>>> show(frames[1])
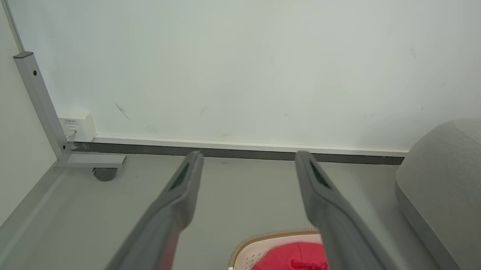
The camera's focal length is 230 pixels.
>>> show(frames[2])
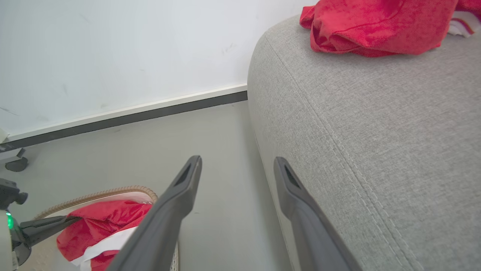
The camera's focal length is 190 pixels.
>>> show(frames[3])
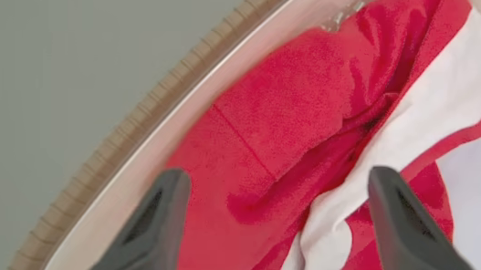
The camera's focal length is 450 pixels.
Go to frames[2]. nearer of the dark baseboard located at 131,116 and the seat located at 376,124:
The seat.
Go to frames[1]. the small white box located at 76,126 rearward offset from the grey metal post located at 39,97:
16 centimeters.
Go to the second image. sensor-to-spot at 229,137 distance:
62 centimeters.
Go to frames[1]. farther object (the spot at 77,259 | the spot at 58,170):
The spot at 58,170.
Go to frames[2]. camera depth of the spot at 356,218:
13 centimeters.
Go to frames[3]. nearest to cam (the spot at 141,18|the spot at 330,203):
The spot at 330,203.
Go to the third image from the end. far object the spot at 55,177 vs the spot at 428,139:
The spot at 55,177.
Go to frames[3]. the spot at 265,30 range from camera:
21 centimeters.
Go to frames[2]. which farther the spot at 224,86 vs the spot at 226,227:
The spot at 224,86.
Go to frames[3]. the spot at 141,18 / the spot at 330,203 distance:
25 centimeters.
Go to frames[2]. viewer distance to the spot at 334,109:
17 centimeters.
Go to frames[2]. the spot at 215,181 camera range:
52 centimeters.
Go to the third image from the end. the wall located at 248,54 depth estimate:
67 centimeters.
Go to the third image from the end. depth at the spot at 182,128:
79 centimeters.
